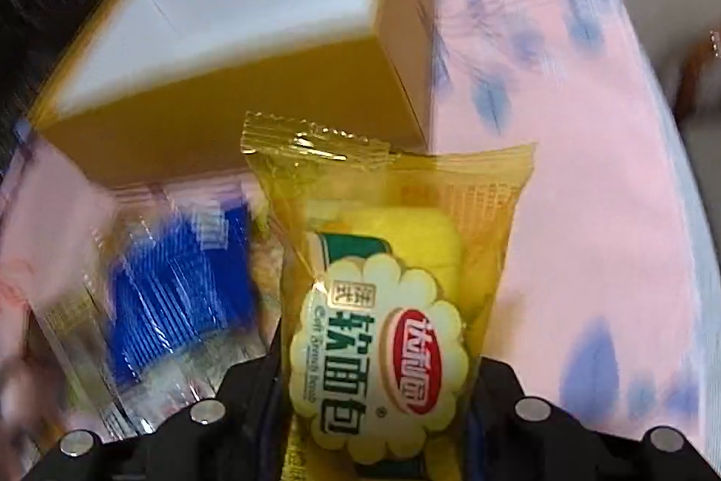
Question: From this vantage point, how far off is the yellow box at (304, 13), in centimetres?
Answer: Approx. 45.9 centimetres.

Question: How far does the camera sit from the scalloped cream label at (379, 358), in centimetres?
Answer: Approx. 8.8 centimetres.

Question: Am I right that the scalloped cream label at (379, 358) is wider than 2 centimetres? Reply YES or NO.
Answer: YES.

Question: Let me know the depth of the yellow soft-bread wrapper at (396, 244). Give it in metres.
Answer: Approx. 0.097 metres.

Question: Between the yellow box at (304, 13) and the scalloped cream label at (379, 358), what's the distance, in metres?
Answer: Approx. 0.449 metres.

